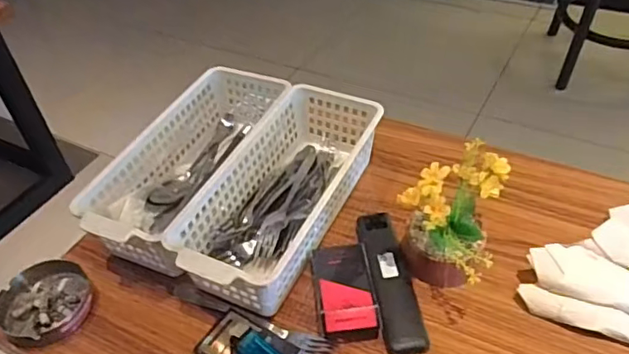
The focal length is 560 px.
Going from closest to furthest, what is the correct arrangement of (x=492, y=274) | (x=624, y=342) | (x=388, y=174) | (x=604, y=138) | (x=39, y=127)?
(x=624, y=342) → (x=492, y=274) → (x=388, y=174) → (x=39, y=127) → (x=604, y=138)

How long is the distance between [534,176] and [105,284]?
1.705 ft

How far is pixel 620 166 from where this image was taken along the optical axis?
1386 mm

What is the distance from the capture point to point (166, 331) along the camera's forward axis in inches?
22.32

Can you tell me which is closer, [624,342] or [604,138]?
[624,342]

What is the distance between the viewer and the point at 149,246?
0.561 metres

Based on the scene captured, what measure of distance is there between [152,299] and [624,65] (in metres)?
1.476

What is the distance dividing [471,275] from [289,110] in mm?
321

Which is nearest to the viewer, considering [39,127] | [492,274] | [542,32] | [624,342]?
[624,342]

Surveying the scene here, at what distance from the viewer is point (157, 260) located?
596mm

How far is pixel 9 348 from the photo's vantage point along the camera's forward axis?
1.885ft

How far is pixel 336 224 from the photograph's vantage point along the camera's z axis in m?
0.652

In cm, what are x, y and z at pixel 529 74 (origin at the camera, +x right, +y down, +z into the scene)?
(62.2, -29.9, 160.6)

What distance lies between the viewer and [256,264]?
59.4cm

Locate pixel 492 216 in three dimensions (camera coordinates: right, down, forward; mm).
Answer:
(205, 45, 637)

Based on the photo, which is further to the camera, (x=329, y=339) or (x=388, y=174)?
(x=388, y=174)

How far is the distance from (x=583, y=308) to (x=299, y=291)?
11.03 inches

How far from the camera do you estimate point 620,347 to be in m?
0.512

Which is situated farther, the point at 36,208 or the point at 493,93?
the point at 493,93

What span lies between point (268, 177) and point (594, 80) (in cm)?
125.9

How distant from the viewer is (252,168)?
650 millimetres

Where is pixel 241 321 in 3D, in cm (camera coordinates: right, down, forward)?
(-7.0, 13.8, 53.2)

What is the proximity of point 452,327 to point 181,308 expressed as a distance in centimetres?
28.0
